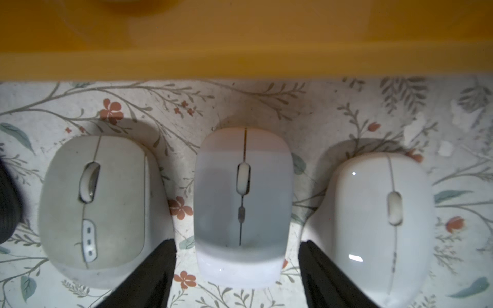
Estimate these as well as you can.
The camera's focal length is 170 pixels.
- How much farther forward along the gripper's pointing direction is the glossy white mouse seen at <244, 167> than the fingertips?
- 1.7 cm more.
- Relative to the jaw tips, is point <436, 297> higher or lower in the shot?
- In the shot, point <436, 297> appears lower than the jaw tips.
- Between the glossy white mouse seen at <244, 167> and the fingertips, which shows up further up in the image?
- In the image, the glossy white mouse seen at <244, 167> appears further up.
